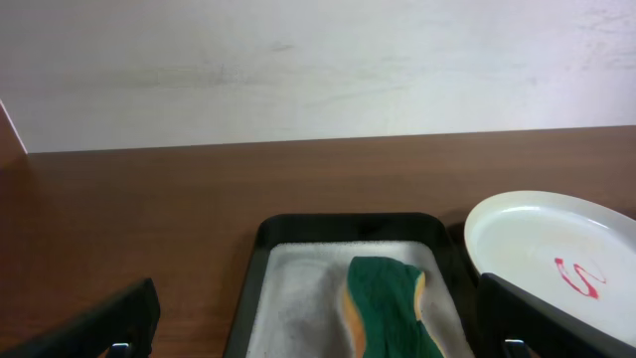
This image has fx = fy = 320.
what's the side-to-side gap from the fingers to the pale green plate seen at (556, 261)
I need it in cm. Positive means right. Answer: 23.5
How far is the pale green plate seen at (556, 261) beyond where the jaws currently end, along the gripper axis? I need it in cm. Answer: 17.7
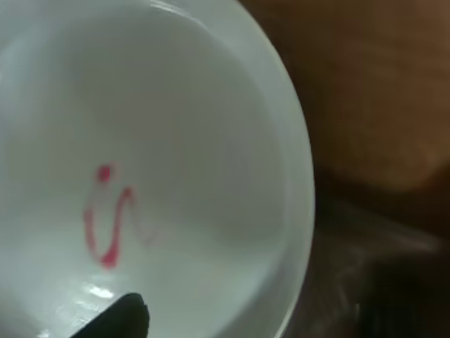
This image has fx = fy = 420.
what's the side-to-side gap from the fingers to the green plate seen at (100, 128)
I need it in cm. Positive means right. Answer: -6.6
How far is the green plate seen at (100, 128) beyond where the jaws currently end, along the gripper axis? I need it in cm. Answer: 9.9
